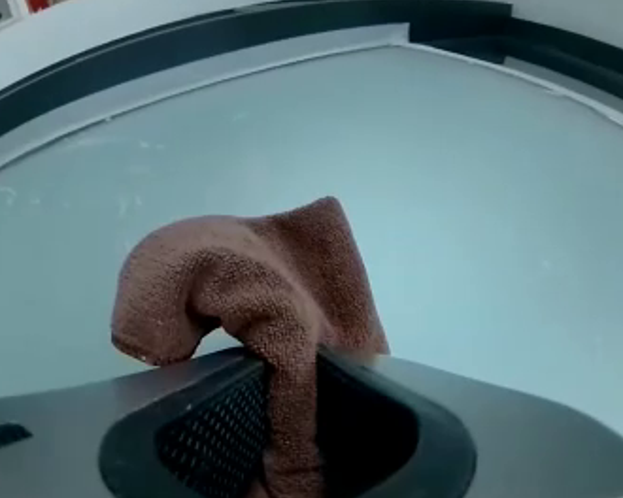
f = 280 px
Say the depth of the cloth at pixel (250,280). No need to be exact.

99 millimeters, roughly.

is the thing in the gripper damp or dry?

Can't tell from the photo whether it's damp or dry.

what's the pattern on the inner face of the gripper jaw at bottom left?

It has a dark, grid-like textured mesh pattern.

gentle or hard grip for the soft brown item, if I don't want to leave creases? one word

Gentle

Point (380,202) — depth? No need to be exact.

202 millimeters.

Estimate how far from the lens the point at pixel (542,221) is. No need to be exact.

Roughly 173 millimeters from the viewpoint.

